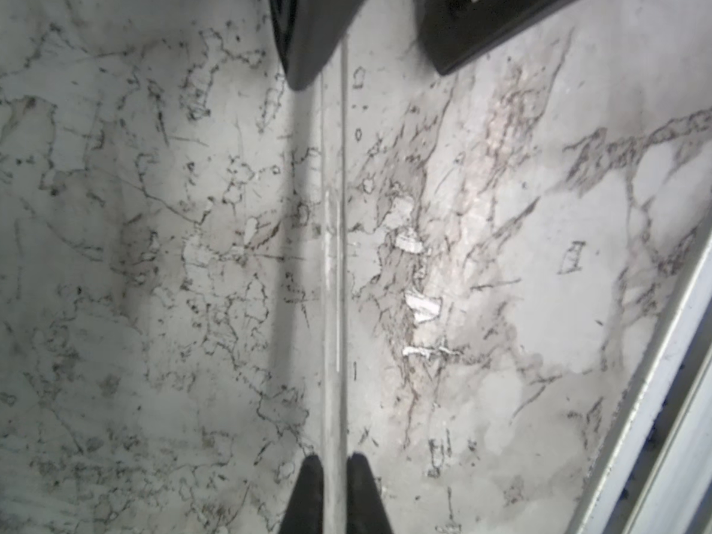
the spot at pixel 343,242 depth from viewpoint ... 0.118 m
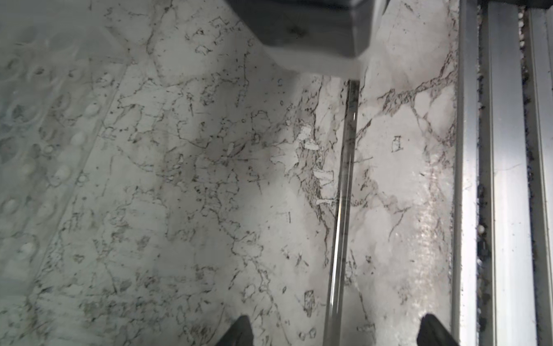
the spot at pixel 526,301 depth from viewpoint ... 0.116 m
